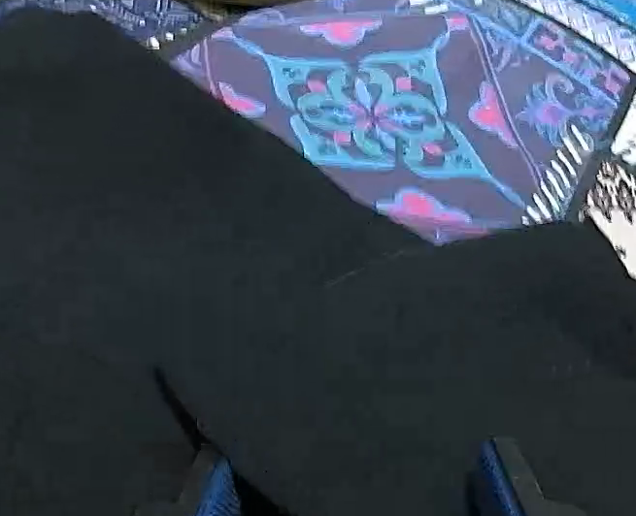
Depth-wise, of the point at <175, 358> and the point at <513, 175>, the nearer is the point at <175, 358>.
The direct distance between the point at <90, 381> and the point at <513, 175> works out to 20.9 cm.
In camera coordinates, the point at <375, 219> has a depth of 17.7 cm.
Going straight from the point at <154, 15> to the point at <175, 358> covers 30.9 cm.
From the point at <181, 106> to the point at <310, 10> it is 14.7 cm.
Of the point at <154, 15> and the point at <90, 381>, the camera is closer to the point at <90, 381>.
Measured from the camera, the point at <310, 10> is 31.0 cm away.
